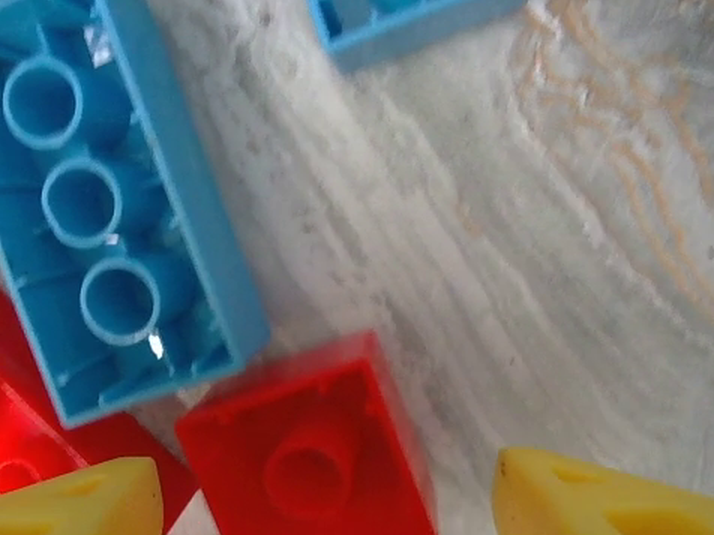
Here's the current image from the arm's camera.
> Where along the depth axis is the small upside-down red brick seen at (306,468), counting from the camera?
Maybe 3.6 in.
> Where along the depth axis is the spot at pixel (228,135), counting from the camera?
Maybe 4.1 in.
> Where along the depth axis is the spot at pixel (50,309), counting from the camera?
Maybe 3.6 in.
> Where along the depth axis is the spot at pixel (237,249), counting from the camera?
Maybe 4.1 in.
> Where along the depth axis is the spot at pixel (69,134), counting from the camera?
Maybe 3.3 in.
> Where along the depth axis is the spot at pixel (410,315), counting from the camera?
Maybe 4.2 in.
